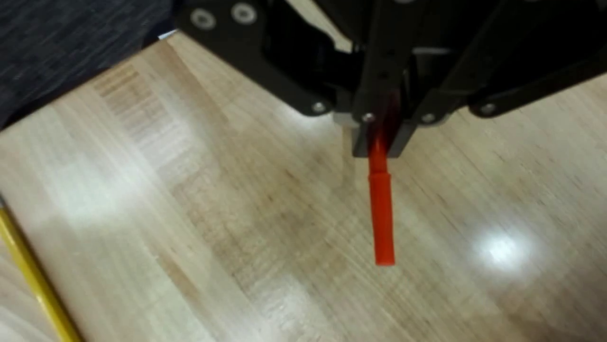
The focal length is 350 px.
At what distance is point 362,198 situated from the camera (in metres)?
0.185

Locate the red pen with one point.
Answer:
(383, 218)
